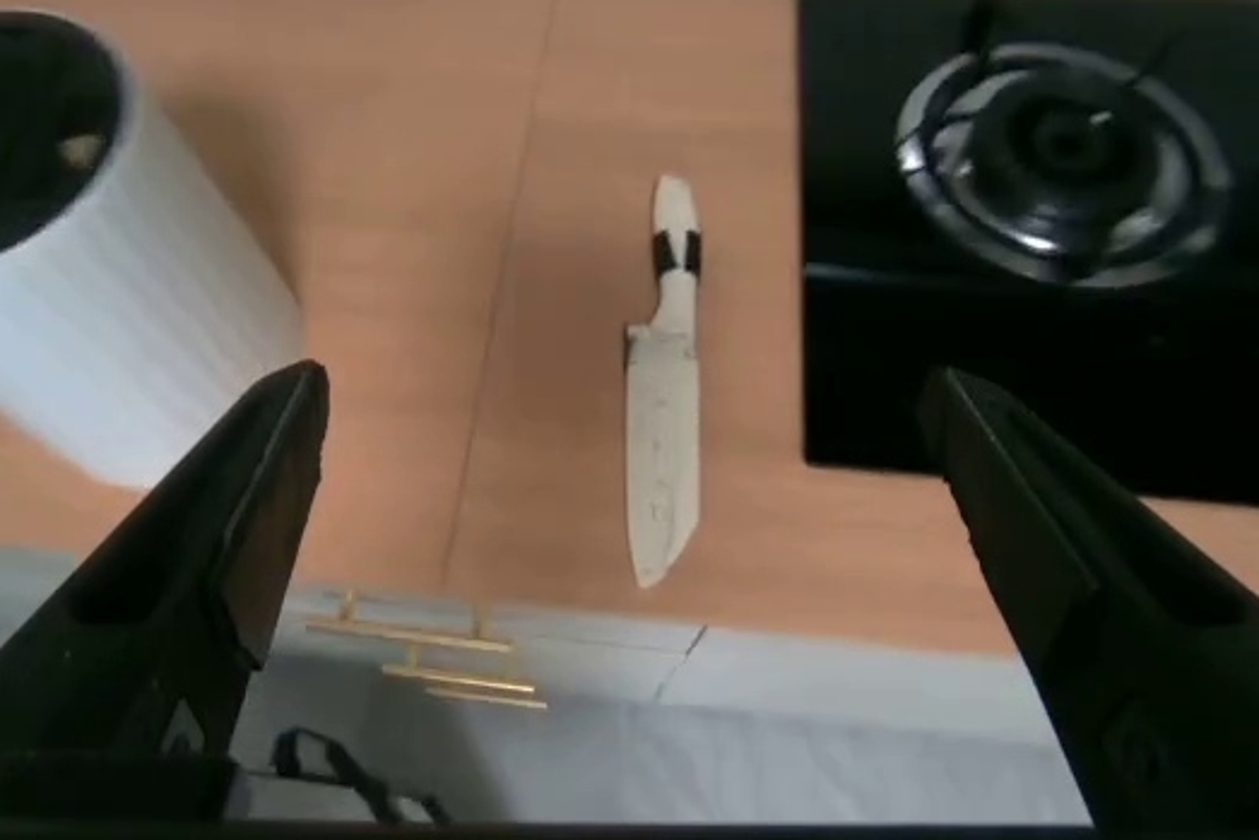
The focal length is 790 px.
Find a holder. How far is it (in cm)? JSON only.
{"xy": [34, 261], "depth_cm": 28.5}
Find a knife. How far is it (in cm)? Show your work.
Position in the image: (663, 456)
Edge pixels: (627, 382), (699, 382)
Size in the image = 699 - 627 = 72 px
Physical size ≈ 4.2 cm
Distance from the camera = focal length · physical size / size in the image = 790 · 4.2 / 72 = 46.1 cm
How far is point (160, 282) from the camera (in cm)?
33.7
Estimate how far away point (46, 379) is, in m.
0.326
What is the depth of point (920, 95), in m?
0.573
